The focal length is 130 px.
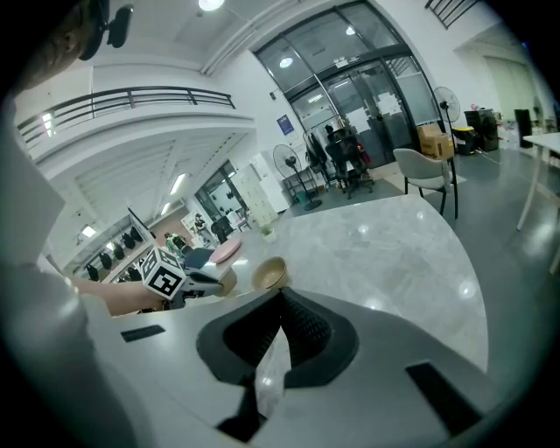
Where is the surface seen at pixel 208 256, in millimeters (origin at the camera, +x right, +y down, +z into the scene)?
(-609, 281, 1013)

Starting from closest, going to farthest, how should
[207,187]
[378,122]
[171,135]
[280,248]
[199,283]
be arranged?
[199,283], [280,248], [171,135], [378,122], [207,187]

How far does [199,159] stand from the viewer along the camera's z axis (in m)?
3.363

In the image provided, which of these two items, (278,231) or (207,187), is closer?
(278,231)

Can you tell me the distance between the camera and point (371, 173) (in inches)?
104.13

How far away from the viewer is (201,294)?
10.76 inches

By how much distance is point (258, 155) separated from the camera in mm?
3192

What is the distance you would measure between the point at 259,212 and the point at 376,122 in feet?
13.067

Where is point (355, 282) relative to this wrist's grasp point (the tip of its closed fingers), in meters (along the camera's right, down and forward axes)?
(0.167, 0.073, 0.142)

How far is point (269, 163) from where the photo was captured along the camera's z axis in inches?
130.39

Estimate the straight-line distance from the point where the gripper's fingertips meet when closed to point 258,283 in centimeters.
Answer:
29.5

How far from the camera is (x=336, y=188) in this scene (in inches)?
117.14

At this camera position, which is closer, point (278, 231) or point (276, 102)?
point (278, 231)

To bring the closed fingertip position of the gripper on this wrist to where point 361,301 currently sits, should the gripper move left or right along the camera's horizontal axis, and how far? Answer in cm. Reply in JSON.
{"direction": "right", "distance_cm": 16.0}

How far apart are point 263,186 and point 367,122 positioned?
10.234ft

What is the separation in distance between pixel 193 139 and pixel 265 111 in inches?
74.80

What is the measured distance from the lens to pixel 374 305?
0.611ft

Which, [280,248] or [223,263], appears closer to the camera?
[280,248]

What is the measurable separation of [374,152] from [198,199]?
597.8 centimetres

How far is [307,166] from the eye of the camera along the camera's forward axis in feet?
10.435

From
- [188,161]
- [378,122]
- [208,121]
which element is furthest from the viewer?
[188,161]

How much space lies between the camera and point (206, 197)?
4663 millimetres

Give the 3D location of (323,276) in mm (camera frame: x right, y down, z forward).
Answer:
(105, 134, 308)

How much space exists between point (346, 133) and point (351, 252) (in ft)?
7.103

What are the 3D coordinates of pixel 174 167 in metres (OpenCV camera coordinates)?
(-2.762, -1.451, 2.724)

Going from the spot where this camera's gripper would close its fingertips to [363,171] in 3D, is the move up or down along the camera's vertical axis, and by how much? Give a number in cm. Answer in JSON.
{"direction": "up", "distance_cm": 90.8}

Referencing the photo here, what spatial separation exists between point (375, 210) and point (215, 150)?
457.9cm
